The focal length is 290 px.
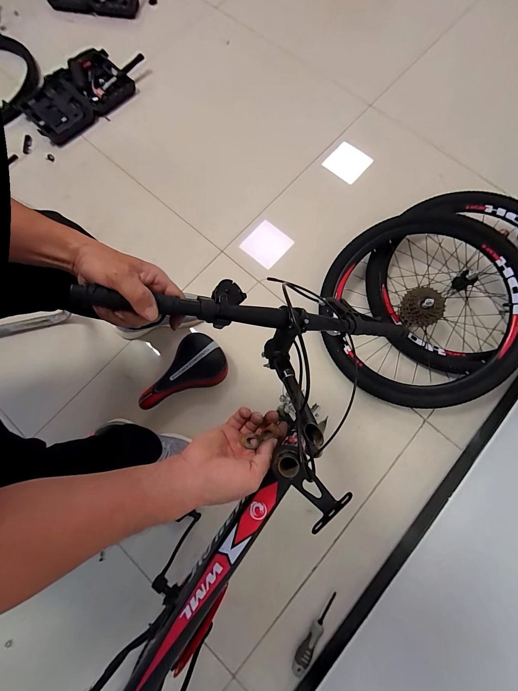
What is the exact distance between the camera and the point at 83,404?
863 millimetres

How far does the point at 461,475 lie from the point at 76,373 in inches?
45.53

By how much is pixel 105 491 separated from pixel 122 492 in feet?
0.06

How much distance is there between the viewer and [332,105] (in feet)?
3.98

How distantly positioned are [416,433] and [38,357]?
1162 millimetres

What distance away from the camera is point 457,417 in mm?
831

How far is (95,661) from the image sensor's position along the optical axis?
2.374 ft

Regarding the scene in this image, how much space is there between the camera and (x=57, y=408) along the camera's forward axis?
85.4 centimetres

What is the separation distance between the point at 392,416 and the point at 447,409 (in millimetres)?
162

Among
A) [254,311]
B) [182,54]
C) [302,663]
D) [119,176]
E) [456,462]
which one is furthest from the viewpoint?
[182,54]

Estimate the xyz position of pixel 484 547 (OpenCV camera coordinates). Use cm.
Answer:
(55.1, 49.2, 70.7)

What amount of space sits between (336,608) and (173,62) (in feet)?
6.62

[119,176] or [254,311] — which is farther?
[119,176]

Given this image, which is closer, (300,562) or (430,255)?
(300,562)

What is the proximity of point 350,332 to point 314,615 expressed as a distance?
740mm

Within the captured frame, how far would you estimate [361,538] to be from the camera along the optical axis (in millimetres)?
812

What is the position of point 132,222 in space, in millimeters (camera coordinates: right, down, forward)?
(-450, -437, 1032)

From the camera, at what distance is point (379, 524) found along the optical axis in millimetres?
816

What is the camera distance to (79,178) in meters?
1.08

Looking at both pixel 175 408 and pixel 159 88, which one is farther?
pixel 159 88

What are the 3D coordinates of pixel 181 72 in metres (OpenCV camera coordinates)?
(-0.336, -1.177, 1.250)

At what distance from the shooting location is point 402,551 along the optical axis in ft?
2.49

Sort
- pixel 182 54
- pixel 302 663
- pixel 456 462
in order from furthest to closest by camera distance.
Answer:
pixel 182 54 → pixel 456 462 → pixel 302 663
